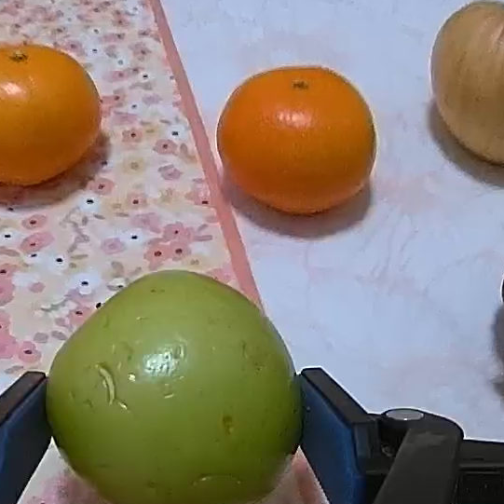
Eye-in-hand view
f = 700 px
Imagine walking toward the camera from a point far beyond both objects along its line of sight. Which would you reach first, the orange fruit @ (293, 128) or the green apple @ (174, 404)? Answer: the orange fruit
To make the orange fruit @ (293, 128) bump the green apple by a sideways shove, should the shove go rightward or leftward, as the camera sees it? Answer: leftward
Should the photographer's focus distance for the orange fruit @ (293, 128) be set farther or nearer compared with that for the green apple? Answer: farther
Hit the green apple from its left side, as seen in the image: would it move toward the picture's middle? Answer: yes
